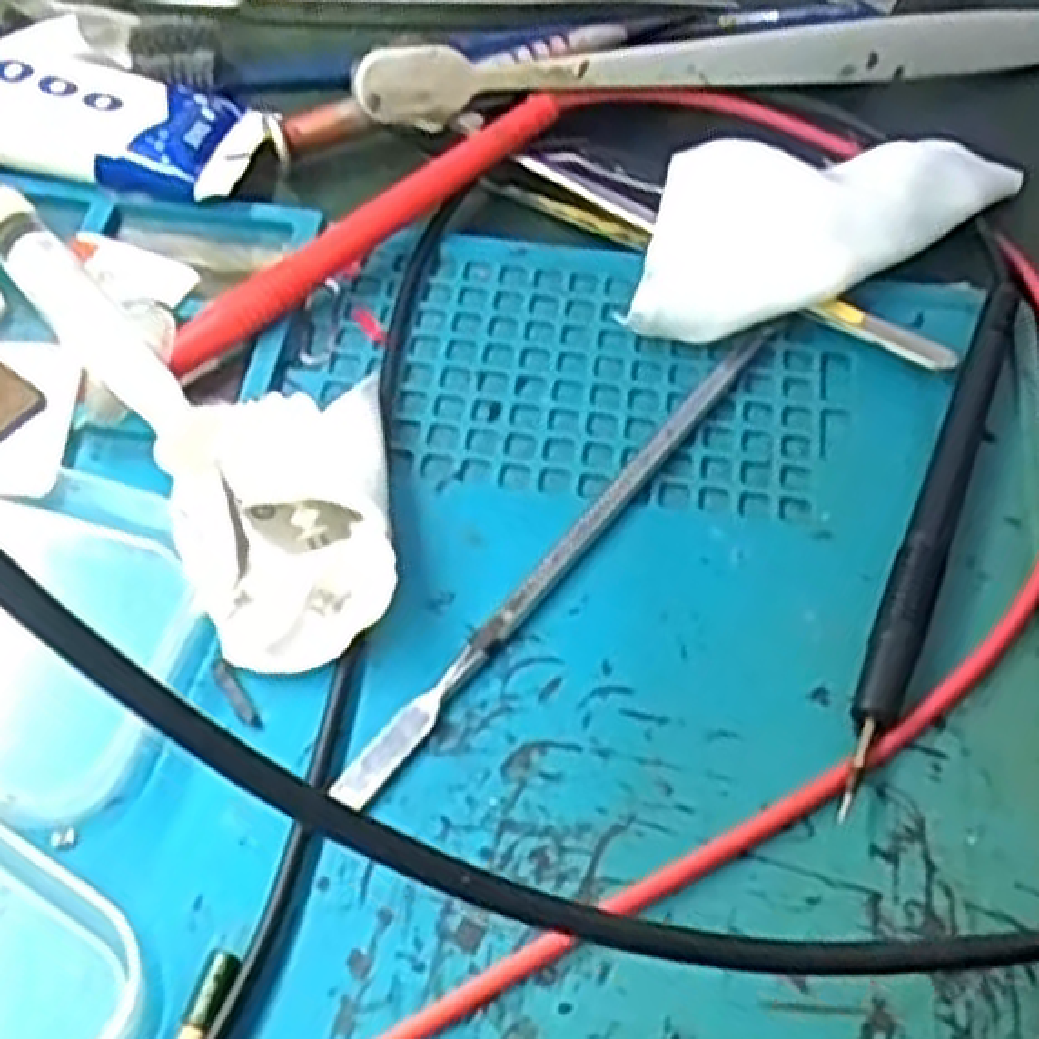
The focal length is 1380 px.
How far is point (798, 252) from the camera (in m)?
0.308
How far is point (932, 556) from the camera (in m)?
0.267
